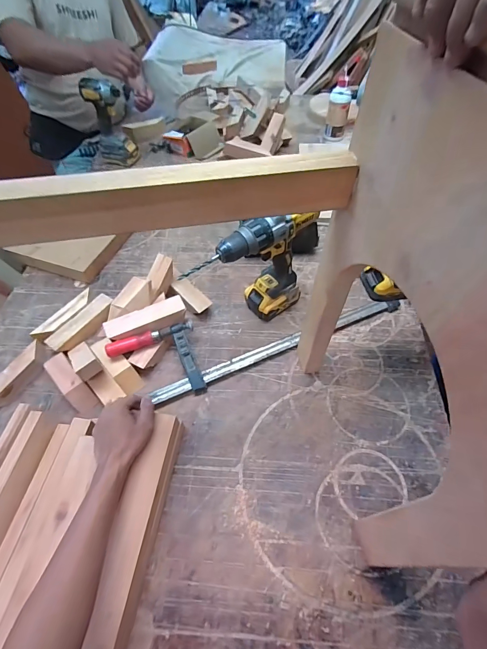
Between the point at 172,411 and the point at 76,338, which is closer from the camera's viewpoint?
the point at 172,411

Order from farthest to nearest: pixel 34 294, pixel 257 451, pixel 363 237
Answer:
1. pixel 34 294
2. pixel 257 451
3. pixel 363 237

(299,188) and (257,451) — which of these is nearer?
(299,188)

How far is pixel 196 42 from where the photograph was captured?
5.357 feet

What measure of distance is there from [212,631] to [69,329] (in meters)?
0.584

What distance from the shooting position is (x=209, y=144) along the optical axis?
3.730ft

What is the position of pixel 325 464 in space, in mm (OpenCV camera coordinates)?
(141, 242, 572)

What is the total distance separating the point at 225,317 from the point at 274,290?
0.133m

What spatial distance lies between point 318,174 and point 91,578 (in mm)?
530

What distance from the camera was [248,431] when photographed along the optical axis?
23.93 inches

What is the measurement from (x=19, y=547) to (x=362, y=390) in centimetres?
60.8

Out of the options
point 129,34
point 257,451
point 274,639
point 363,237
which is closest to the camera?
point 363,237

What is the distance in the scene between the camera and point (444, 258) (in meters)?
0.244

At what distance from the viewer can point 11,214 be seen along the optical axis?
0.322m

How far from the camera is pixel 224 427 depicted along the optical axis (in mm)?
615

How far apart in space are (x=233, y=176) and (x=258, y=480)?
1.554 feet

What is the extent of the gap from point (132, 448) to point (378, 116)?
0.517 metres

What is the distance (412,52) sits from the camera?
24.3 cm

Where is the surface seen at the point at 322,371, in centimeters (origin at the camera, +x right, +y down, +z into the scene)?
(15.9, 9.6, 66.7)

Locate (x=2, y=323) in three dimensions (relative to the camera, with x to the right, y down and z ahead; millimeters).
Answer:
(-550, -3, 755)

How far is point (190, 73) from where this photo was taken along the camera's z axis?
1456 millimetres

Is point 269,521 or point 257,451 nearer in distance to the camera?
point 269,521

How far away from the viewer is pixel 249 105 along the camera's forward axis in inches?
46.18
